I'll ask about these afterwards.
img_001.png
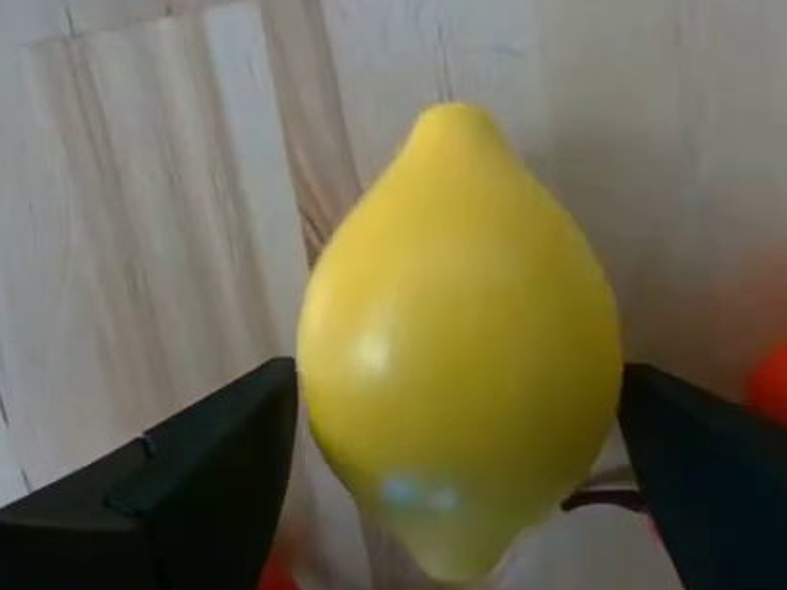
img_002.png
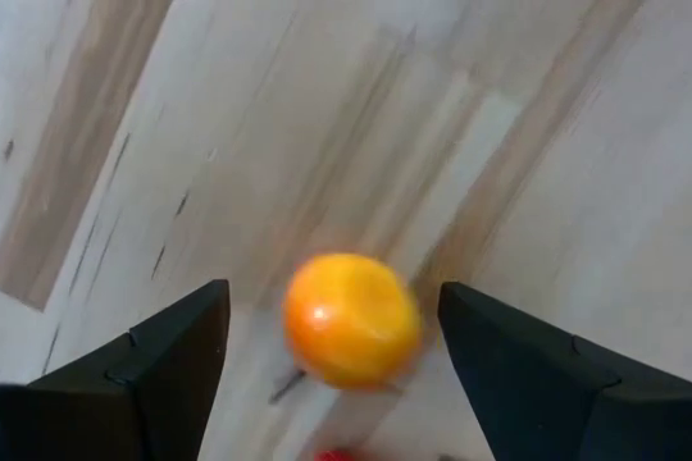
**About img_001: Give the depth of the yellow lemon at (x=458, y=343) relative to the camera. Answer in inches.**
3.0

